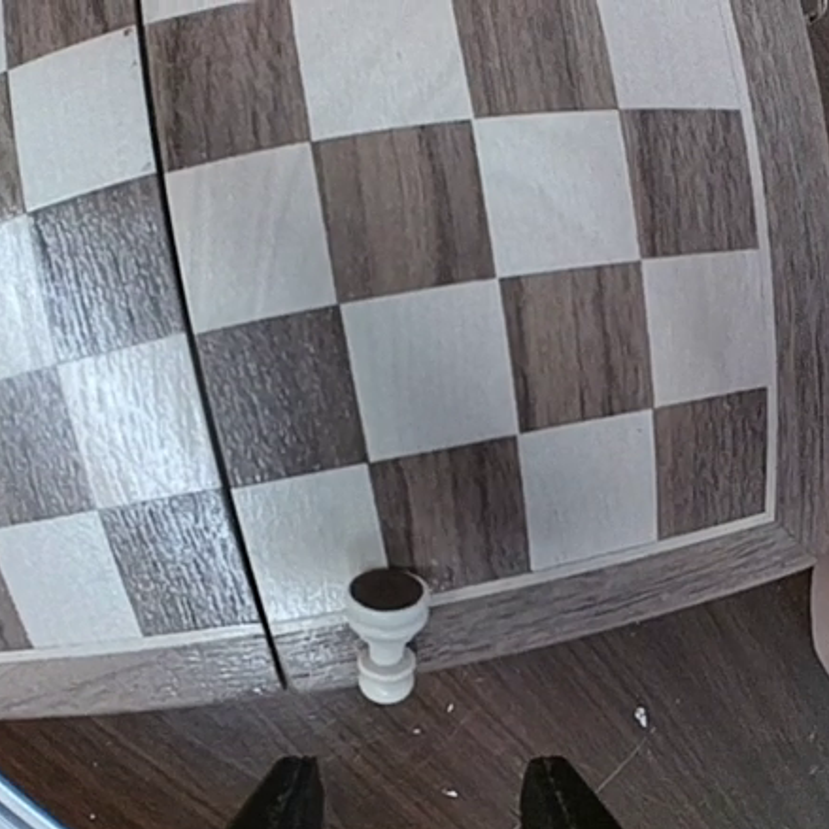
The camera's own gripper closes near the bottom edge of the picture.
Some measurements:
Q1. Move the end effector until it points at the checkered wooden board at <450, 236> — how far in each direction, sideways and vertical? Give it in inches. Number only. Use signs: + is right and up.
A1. [0.2, 3.0]

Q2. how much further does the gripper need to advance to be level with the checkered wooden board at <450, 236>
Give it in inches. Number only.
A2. 2.2

